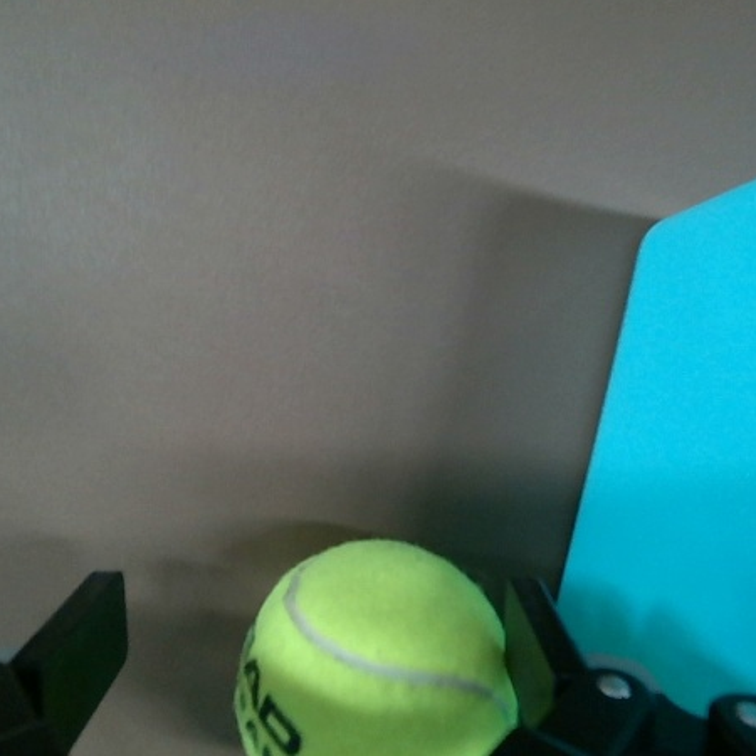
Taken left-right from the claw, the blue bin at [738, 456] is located 90 millimeters to the right.
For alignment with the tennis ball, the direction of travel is right.
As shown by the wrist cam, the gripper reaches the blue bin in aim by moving up.
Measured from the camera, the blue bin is 137 millimeters away.
